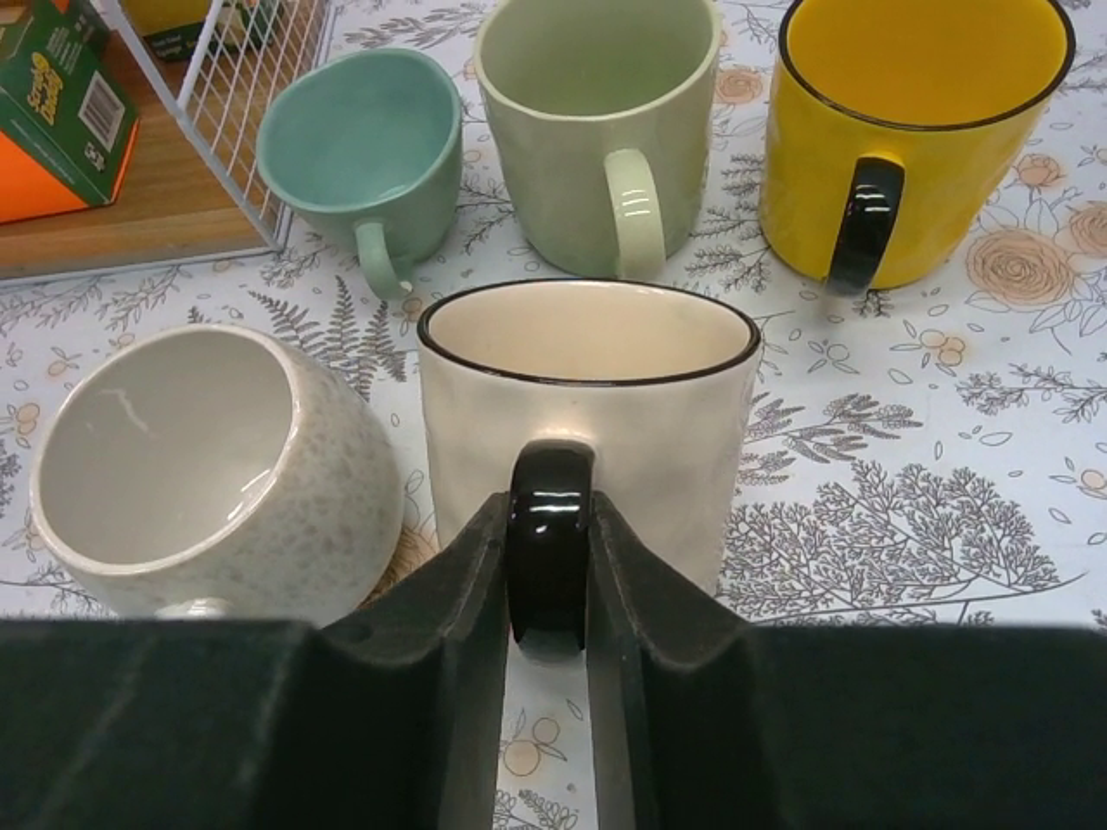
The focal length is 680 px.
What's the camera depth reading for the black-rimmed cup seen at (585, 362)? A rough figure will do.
around 19 centimetres

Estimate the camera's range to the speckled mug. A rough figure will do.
around 26 centimetres

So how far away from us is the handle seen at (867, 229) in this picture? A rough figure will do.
around 20 centimetres

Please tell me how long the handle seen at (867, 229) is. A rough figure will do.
around 4 centimetres

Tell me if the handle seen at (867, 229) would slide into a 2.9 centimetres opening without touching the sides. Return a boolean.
true

